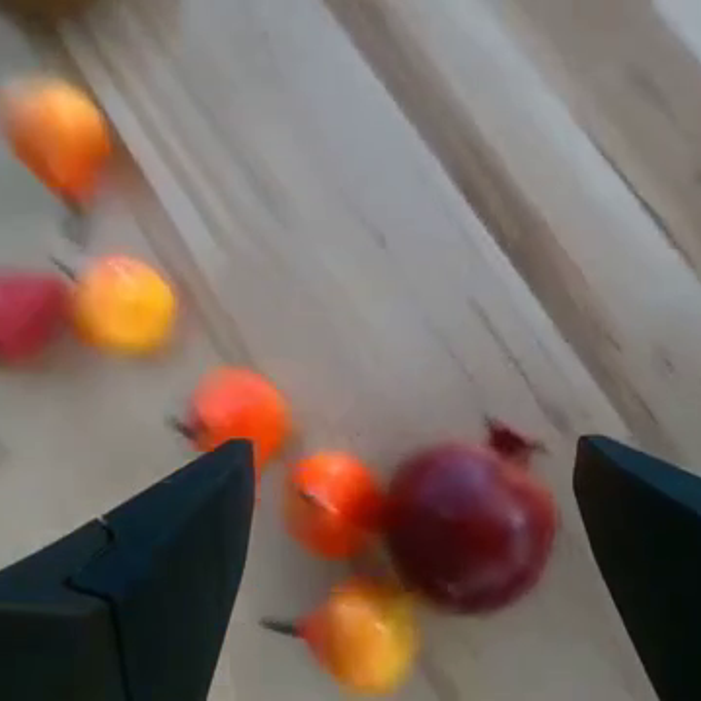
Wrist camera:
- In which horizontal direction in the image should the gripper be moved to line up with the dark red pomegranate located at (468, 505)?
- right
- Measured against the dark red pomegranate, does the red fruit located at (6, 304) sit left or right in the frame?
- left
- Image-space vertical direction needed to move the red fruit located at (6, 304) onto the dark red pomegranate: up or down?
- down
